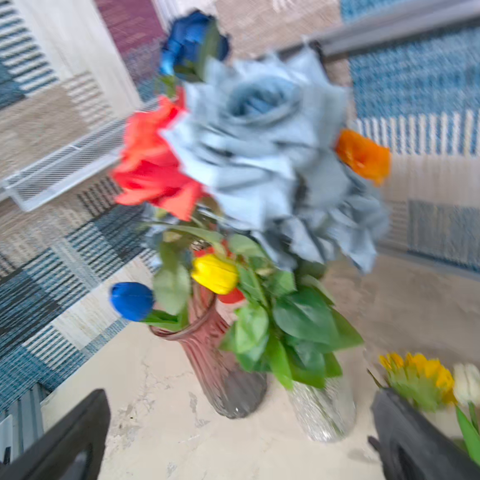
Does the yellow tulip appear on the right-hand side relative to the gripper? (Y/N)
Answer:
N.
